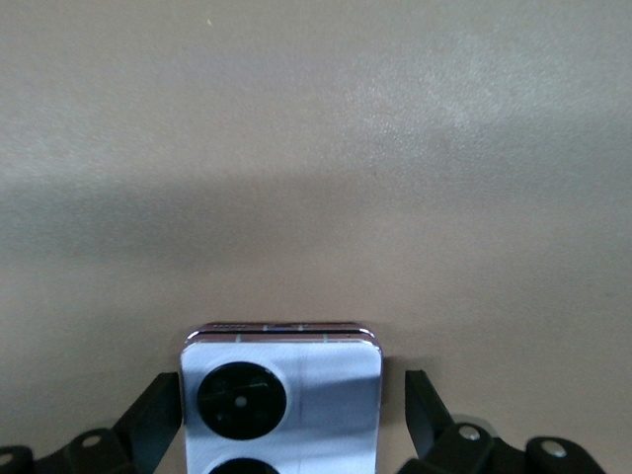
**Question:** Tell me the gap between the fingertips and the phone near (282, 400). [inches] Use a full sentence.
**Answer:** Right now, the phone near (282, 400) is 1.1 inches from the gripper tips.

